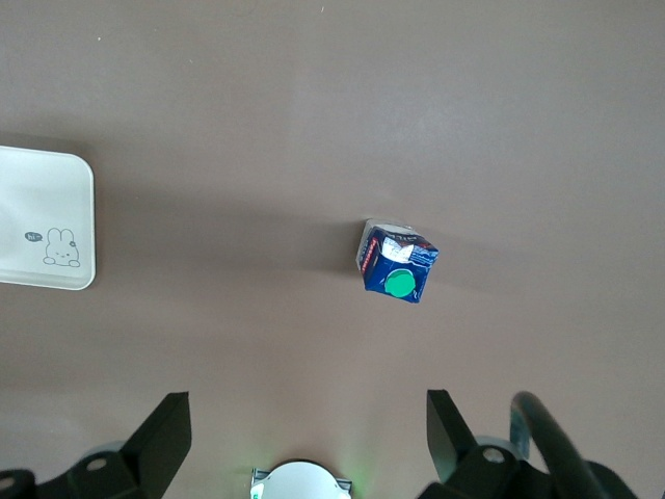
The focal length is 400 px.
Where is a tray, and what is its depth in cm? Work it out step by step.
Location: (46, 218)
Edge pixels: (48, 152), (48, 287)
Apparent size = 287 - 152 = 135 px
Physical size: about 21.9 cm
Distance = focal length * physical size / apparent size = 400 * 21.9 / 135 = 64.9 cm
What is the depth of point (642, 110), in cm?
59.1
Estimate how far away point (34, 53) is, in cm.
58.3
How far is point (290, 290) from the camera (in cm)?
66.4
